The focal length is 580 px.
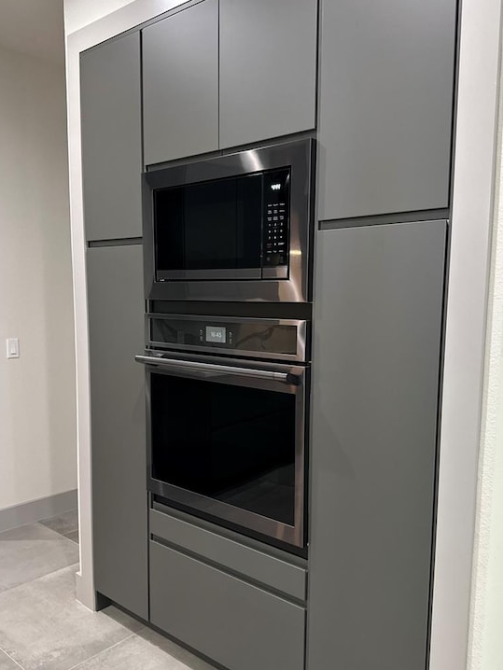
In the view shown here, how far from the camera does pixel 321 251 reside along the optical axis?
160cm

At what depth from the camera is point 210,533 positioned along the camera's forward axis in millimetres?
1962

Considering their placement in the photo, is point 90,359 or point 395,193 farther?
point 90,359

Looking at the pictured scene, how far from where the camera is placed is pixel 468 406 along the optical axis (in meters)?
1.36

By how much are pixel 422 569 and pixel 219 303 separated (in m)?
0.98

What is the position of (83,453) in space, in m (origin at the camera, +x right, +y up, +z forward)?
(-0.71, -0.50, 2.44)

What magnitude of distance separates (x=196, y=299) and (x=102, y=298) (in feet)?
1.74

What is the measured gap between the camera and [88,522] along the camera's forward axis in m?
2.45

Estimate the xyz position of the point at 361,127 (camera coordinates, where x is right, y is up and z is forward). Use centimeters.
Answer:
(28, 53, 150)

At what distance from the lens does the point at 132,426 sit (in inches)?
86.8

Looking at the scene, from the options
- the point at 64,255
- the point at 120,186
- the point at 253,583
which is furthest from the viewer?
the point at 64,255

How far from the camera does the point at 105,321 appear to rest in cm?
226

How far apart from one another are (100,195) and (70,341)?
1.50 meters

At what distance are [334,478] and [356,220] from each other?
0.71m

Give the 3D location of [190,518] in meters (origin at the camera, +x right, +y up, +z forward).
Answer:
(-0.21, -0.65, 2.04)

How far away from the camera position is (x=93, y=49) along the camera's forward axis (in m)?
2.21

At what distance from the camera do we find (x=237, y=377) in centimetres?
180

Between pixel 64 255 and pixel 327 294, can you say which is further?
pixel 64 255

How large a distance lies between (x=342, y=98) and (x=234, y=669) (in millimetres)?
1794

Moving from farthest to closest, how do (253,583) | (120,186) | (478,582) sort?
(120,186)
(253,583)
(478,582)

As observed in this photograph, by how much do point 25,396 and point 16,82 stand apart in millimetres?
1727

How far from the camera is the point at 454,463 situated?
139 cm

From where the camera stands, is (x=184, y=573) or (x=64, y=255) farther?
(x=64, y=255)
